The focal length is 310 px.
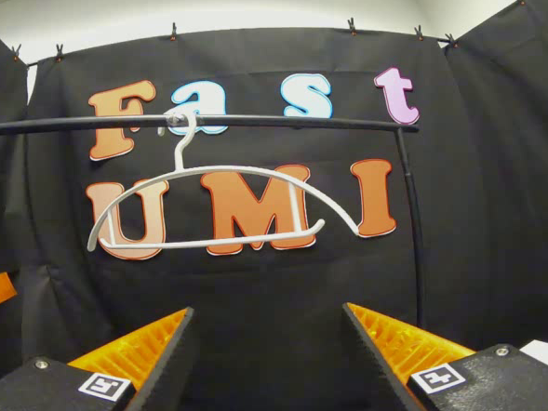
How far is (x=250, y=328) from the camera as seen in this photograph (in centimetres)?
92.3

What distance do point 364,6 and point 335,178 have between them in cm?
184.2

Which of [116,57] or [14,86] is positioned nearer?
[14,86]

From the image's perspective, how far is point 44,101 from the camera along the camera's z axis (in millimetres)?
875

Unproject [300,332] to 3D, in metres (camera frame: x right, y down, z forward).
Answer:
(0.095, 0.493, 0.931)

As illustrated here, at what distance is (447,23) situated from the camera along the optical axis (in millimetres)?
1581

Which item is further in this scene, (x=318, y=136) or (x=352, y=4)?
(x=352, y=4)

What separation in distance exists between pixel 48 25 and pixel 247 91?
1417 millimetres

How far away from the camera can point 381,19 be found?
1756 mm

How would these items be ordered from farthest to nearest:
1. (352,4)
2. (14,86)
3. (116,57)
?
(352,4), (116,57), (14,86)

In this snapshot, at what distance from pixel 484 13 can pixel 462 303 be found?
2010 millimetres

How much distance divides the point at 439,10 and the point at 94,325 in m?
3.069

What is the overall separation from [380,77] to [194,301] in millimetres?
1248

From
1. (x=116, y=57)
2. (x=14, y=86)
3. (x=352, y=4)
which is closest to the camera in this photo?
(x=14, y=86)

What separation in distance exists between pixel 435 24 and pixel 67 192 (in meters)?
2.722

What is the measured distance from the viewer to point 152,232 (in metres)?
0.947

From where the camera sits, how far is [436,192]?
42.78 inches

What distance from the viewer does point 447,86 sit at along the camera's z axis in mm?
1169

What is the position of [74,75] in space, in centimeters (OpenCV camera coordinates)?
(-85.6, -60.7, 95.0)

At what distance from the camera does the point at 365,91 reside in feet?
3.700

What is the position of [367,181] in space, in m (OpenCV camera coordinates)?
(0.341, -0.093, 1.050)

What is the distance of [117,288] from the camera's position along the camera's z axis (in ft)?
2.980

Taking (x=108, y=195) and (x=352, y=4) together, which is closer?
(x=108, y=195)
